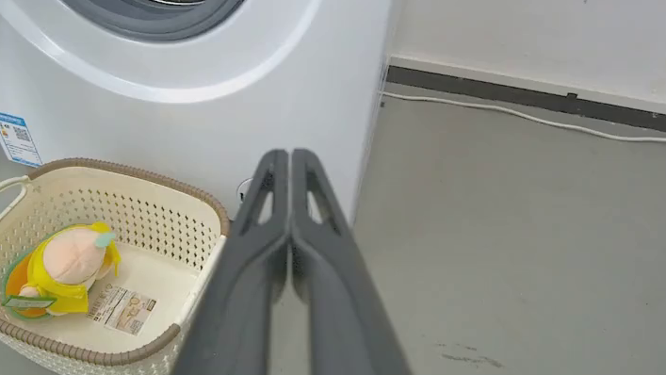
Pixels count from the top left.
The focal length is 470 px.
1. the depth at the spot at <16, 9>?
Estimated at 54.2 cm.
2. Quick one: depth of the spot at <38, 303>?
Looks like 51.5 cm.
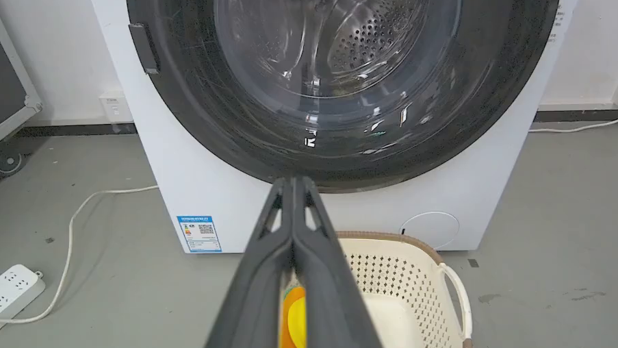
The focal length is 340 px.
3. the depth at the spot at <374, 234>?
Estimated at 56.5 cm.
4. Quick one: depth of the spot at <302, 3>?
Looks like 43.9 cm.
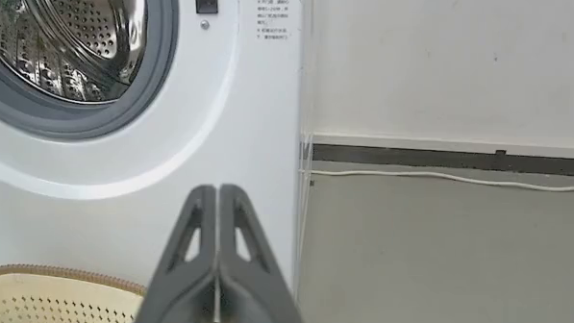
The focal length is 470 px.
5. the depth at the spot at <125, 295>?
Estimated at 58.0 cm.
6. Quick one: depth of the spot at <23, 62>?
Looks like 61.3 cm.
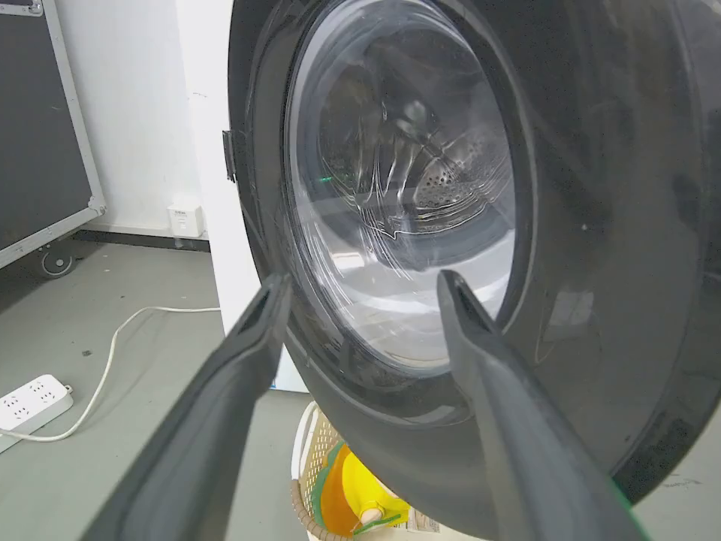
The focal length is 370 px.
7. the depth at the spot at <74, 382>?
Estimated at 75.3 cm.
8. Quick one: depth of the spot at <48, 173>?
Looks like 95.5 cm.
